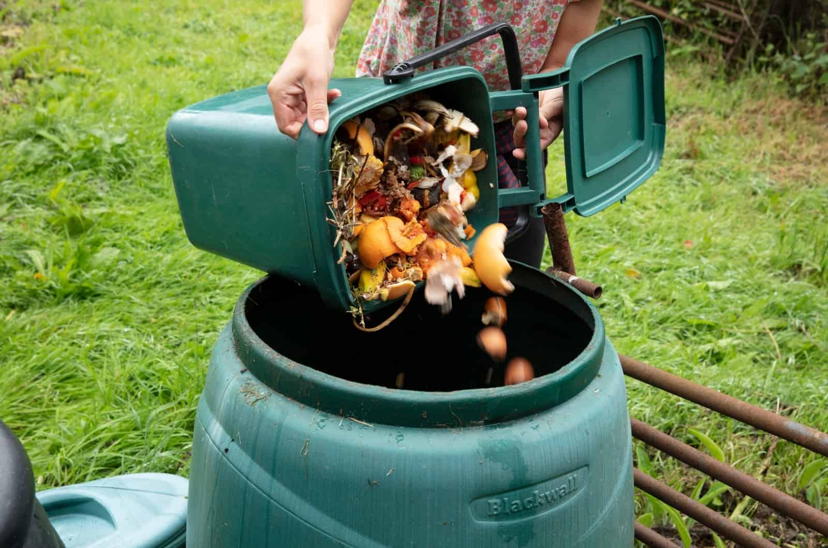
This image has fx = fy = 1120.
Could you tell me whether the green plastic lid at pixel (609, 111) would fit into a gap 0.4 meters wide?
yes
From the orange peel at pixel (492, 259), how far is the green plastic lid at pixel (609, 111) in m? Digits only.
0.3
